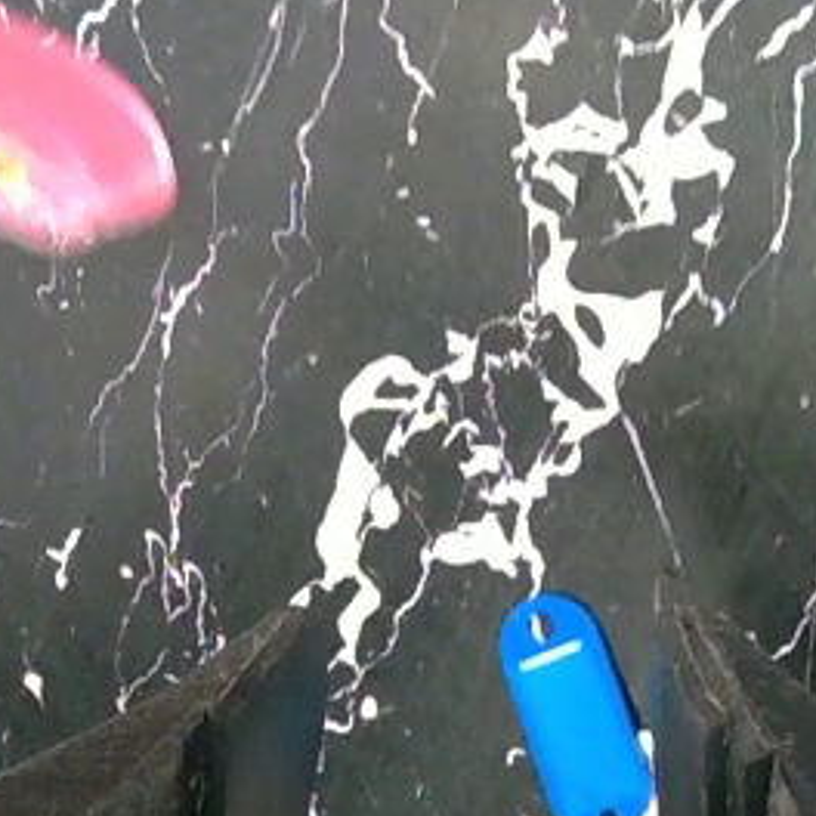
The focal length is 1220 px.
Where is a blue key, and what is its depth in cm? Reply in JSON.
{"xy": [582, 727], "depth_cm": 23.4}
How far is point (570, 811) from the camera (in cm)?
23.5
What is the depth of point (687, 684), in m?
0.12
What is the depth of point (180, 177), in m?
0.28
